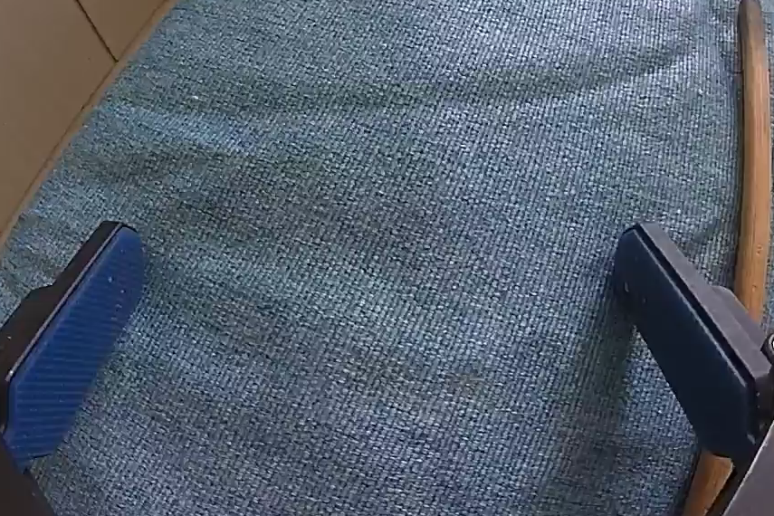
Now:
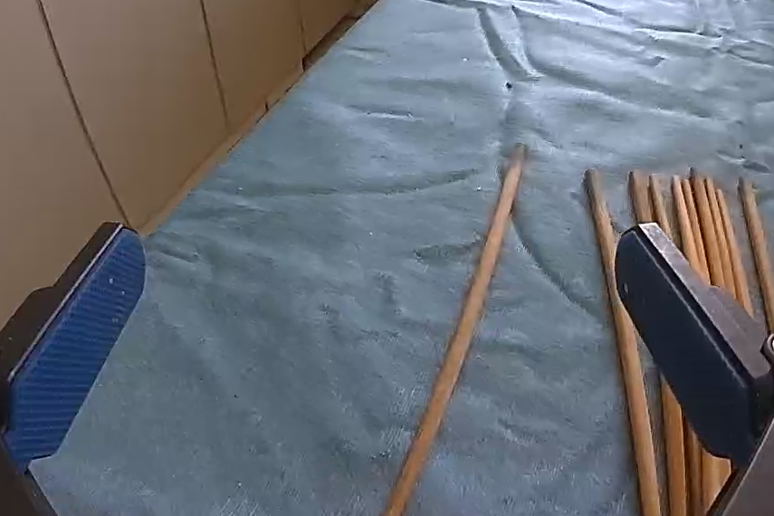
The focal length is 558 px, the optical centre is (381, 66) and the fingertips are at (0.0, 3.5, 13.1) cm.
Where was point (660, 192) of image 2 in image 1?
out of view
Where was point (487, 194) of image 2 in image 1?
[714, 106]
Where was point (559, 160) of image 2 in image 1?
out of view
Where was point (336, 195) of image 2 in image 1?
[419, 110]
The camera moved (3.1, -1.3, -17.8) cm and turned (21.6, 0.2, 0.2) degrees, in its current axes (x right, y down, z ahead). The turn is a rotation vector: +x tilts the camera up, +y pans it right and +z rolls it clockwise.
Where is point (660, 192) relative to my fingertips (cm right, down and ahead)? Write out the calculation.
Match in image 1: out of view, so can't triangulate
Depth by eye ≈ 28.4 cm
Right of the camera ≈ 15.9 cm
Down from the camera ≈ 7.2 cm
Offset = (right, down, depth) - fingertips = (15.9, 7.2, 28.4) - (0.0, 3.5, 13.1) = (15.9, 3.7, 15.3) cm
Is that point where the fingertips would close? no
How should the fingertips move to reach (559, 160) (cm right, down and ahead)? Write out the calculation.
Match in image 1: out of view, so can't triangulate
Depth by eye ≈ 31.6 cm
Right of the camera ≈ 10.5 cm
Down from the camera ≈ 5.6 cm
Offset = (right, down, depth) - fingertips = (10.5, 5.6, 31.6) - (0.0, 3.5, 13.1) = (10.5, 2.1, 18.5) cm
Is that point where the fingertips would close? no
